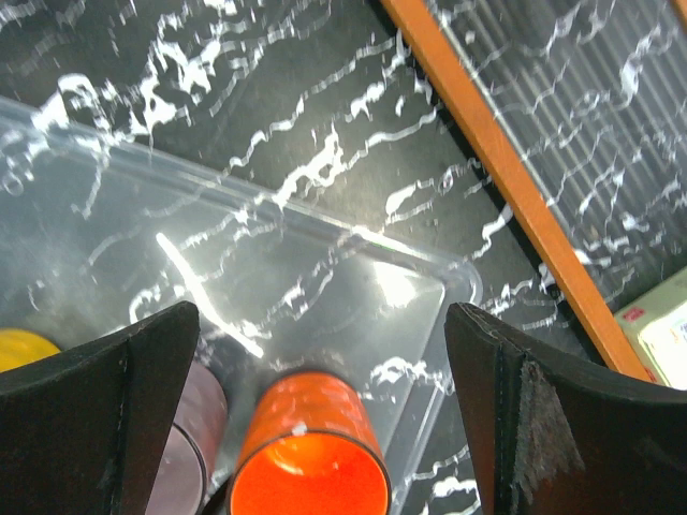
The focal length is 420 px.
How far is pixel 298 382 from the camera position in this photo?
0.930 ft

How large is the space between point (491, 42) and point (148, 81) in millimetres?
234

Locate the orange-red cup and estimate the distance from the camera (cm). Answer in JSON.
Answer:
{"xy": [311, 462], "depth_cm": 28.9}

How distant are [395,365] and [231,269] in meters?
0.137

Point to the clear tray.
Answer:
(322, 225)

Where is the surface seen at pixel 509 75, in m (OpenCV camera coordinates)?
(0.116, -0.130, 0.294)

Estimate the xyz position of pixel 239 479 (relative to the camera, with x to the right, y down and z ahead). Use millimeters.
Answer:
(-55, 115, 222)

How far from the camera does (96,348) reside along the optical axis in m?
0.095

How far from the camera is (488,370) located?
10.9 centimetres

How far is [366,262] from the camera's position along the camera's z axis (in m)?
0.302

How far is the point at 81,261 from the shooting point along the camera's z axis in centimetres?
28.6

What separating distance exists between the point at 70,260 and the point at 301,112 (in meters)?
0.187

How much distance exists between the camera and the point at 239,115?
28.4cm

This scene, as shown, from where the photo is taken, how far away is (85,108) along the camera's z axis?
0.905ft

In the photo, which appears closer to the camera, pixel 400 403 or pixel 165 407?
pixel 165 407

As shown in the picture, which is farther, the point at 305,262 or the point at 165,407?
the point at 305,262

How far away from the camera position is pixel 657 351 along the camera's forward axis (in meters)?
0.283

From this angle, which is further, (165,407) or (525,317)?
(525,317)

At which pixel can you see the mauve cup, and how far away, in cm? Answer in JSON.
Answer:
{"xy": [189, 450], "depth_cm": 21.8}

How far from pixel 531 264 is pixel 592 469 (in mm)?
265
